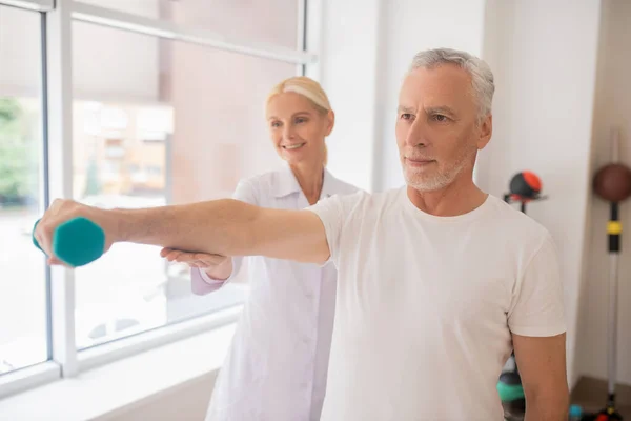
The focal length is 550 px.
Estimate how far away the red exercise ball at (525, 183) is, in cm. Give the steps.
Opposite edges: (509, 185), (542, 185)
Real size ≈ 17.0 cm
Size in pixels = 542 - 509 = 33 px
Depth = focal length × real size / size in pixels = 550 × 17.0 / 33 = 283.3 cm
